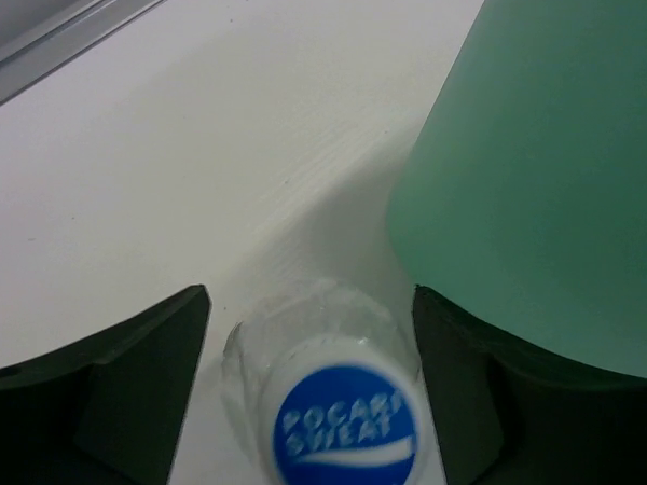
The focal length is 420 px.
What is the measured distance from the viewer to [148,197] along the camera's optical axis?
29.4cm

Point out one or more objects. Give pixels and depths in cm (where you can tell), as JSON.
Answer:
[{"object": "blue cap", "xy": [343, 428]}, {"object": "bin wall", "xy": [548, 169], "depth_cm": 13.1}]

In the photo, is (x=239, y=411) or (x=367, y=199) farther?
(x=367, y=199)

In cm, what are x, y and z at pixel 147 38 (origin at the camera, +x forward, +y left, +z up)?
(32.6, 13.7, 15.8)

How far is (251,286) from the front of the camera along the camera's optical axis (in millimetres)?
284

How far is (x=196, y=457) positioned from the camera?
0.256 m

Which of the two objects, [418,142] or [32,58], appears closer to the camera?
[418,142]

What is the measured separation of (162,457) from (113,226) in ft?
0.700

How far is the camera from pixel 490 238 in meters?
0.179

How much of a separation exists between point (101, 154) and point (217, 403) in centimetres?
19.1

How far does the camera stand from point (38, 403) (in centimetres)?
6.5

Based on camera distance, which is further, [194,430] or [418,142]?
[194,430]

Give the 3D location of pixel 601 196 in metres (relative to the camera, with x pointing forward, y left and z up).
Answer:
(0.119, -0.079, 0.013)

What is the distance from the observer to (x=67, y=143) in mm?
300

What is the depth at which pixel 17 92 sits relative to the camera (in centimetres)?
31.4

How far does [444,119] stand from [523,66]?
0.064 metres

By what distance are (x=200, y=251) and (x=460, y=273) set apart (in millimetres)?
169

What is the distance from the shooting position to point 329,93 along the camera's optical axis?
324 mm
